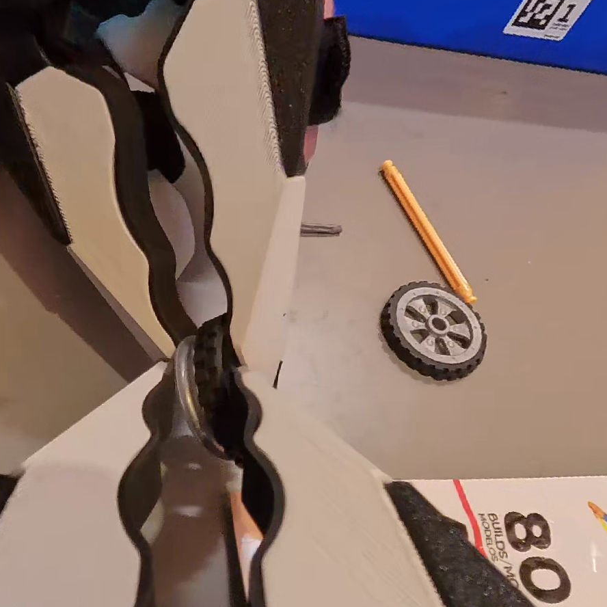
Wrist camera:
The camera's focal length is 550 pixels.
Input: Please tell me the depth of the table @ (x=582, y=374) as seen from the camera.
Output: 26.8 centimetres.
Input: Which one is closer to the lens, the wheel @ (x=209, y=396) or the spot at (x=589, y=478), in this image?
Output: The wheel @ (x=209, y=396).
Input: Please report the distance between the lens and the spot at (x=140, y=506).
Output: 9.1 centimetres.
Input: what's the real distance the square marker sticker @ (x=551, y=9) to the spot at (x=450, y=121)
Output: 9.3 centimetres.
